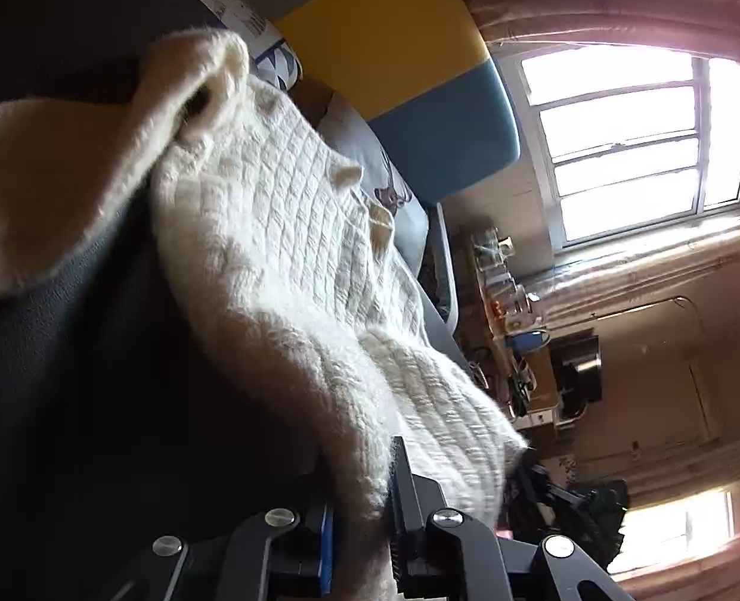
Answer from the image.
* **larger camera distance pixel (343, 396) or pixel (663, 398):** Pixel (663, 398).
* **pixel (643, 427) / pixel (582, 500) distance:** 3.0 metres.
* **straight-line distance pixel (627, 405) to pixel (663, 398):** 0.4 metres.
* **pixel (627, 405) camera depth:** 2.4 metres.
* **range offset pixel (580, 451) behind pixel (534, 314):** 0.9 metres.
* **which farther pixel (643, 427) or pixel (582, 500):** Pixel (643, 427).
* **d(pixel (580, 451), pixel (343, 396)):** 3.2 metres.
